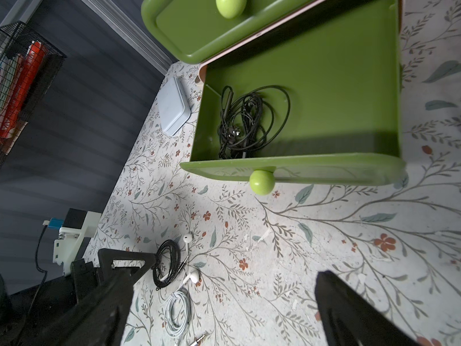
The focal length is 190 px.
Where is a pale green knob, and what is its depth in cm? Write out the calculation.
Position in the image: (262, 178)
Edges: (249, 182), (274, 182)
Size in the image = 274 - 249 = 25 px
Physical size: about 2.3 cm
Distance from the camera = focal length * physical size / size in the image = 190 * 2.3 / 25 = 17.5 cm
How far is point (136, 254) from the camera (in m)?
0.294
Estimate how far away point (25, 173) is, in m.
0.530
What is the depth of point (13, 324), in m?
0.201
